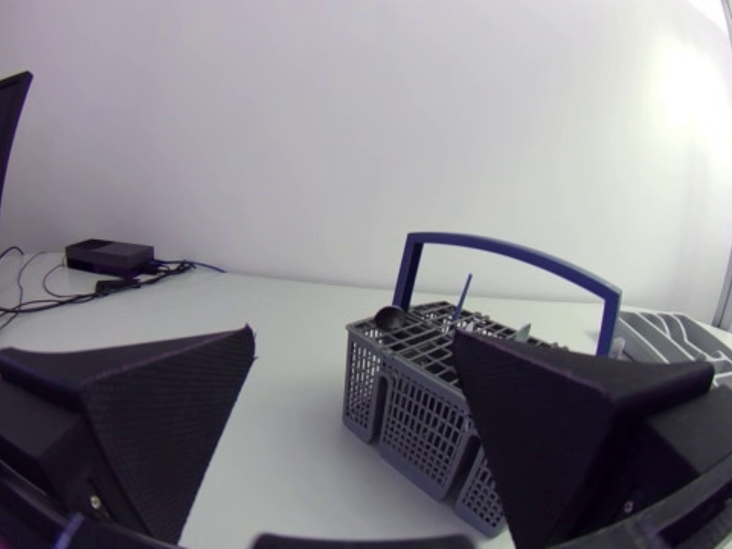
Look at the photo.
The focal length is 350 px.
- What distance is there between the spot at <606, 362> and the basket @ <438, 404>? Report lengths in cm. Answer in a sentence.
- I get 21.3 cm.
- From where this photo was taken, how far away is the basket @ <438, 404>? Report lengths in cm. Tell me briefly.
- Looks like 24.8 cm.
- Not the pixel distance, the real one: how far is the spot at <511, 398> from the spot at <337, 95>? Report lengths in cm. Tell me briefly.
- roughly 77.3 cm
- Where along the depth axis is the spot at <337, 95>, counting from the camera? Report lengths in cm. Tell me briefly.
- Somewhere near 70.1 cm.
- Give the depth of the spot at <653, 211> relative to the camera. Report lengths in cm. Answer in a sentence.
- I'd estimate 76.8 cm.
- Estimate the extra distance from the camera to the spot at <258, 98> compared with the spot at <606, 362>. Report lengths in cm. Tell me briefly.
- About 64.7 cm.
